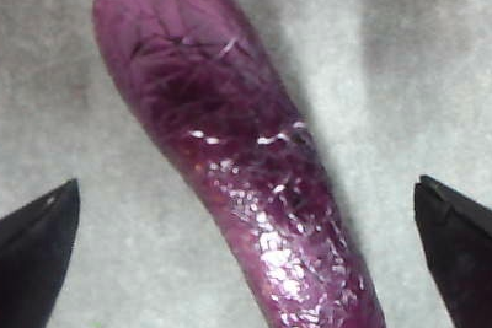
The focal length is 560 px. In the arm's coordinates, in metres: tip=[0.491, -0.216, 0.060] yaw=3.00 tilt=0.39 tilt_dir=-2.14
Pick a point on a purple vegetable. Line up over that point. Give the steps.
Purple vegetable: at (233, 159)
Where the gripper would land: (241, 189)
Offset right in the picture ~ -0.002 m
Offset up in the picture ~ 0.008 m
Picture right, in the arm's axes = (cos(yaw), sin(yaw)) = (cos(3.00), sin(3.00)) = (-0.990, 0.141)
Picture up, in the arm's axes = (-sin(yaw), cos(yaw)) = (-0.141, -0.990)
Move = offset right * picture right + offset up * picture up = -0.002 * (-0.990, 0.141) + 0.008 * (-0.141, -0.990) = (0.001, -0.008) m
Target = tip + move = (0.491, -0.216) + (0.001, -0.008) = (0.492, -0.224) m
Length of the move = sqrt(0.001**2 + (-0.008)**2) = 0.008 m
Lined up to begin with (within 0.02 m)? 0.008 < 0.02, so yes
